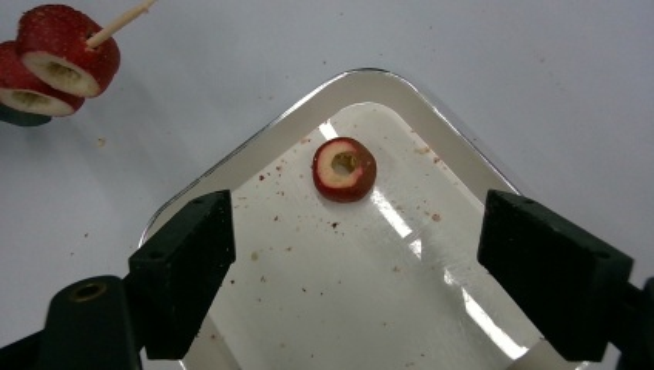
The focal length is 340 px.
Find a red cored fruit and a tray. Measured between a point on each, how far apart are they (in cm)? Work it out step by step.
Red cored fruit: pixel (344, 168), depth ≈ 14.5 cm
Tray: pixel (360, 289), depth ≈ 14.7 cm
Gap across the image ≈ 5.3 cm
Depth gap = 14.7 − 14.5 = 0.2 cm
Distance = √(gap across the image² + depth gap²) = √(5.3² + 0.2²) = 5.3 cm
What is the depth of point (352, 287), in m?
0.148
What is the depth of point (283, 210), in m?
0.161
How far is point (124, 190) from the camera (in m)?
0.178
